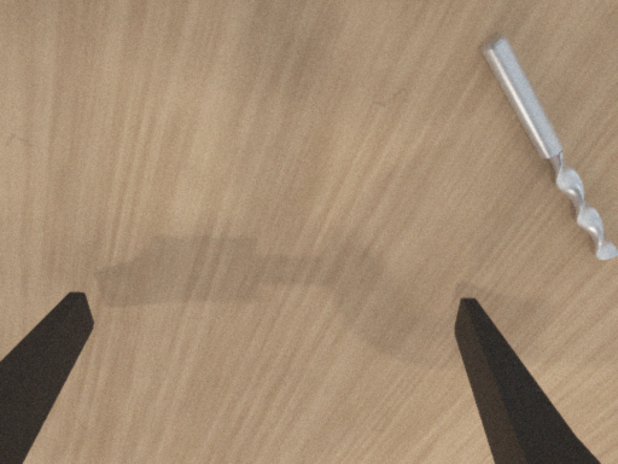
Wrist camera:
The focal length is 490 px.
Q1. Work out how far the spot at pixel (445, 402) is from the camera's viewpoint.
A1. 0.153 meters

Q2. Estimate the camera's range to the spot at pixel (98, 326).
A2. 0.136 meters

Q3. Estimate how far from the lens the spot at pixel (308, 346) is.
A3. 0.139 meters

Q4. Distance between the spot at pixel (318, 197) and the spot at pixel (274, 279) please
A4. 0.027 meters

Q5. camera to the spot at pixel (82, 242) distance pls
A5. 0.119 meters

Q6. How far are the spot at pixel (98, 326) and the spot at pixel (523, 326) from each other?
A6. 0.116 meters

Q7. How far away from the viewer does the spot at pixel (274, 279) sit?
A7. 0.125 meters

